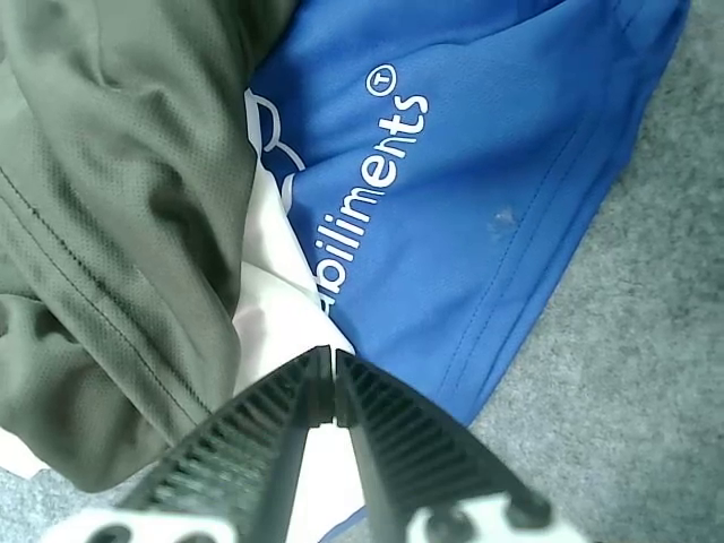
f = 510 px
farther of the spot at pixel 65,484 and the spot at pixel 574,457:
The spot at pixel 65,484
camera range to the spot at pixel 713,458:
21.1 cm
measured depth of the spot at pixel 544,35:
17.7 cm
